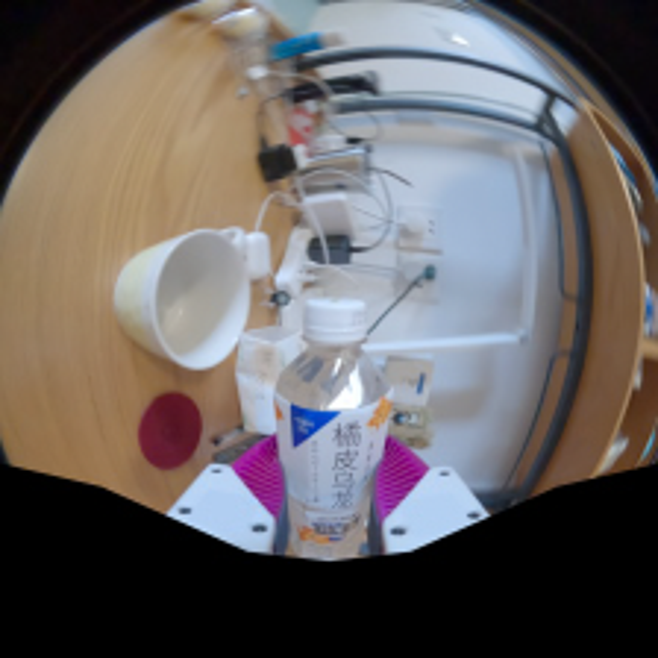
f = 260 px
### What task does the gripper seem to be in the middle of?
It seems to be picking up or moving a drink bottle at a desk.

### From the camera's point of view, is the spot at (x=403, y=377) more than 30 centimetres away?
Yes.

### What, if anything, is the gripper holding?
The gripper is holding a clear plastic bottle with a white cap and a printed label.

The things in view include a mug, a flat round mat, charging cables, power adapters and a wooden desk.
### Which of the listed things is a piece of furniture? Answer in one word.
Desk

